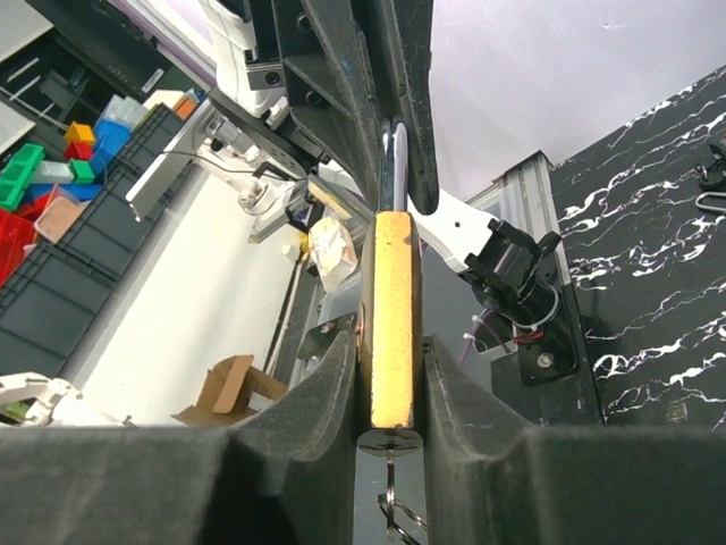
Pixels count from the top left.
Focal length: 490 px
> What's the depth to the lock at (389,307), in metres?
Estimated at 0.107 m.
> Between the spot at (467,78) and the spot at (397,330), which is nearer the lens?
Should be the spot at (397,330).
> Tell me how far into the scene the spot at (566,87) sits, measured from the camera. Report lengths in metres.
0.712 m or so.
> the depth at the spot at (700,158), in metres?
Maybe 0.558 m.
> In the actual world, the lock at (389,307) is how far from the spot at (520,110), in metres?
That's roughly 0.735 m.
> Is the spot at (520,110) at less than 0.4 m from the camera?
No.
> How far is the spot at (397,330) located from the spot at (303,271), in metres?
Around 3.114 m.
